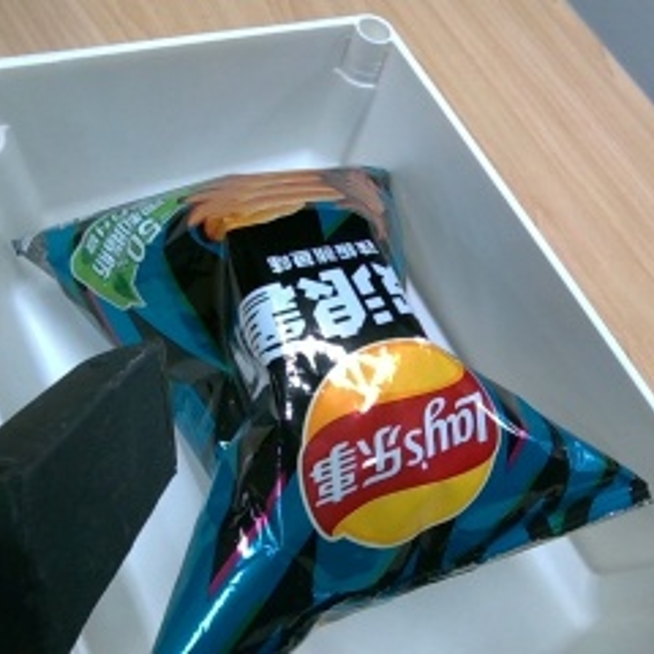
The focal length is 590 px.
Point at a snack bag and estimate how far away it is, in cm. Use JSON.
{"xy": [396, 472], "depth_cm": 15.5}
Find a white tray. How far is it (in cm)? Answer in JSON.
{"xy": [66, 132], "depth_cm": 23.4}
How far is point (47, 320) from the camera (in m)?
0.25
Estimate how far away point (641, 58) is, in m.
1.34
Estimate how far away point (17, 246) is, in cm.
23.0
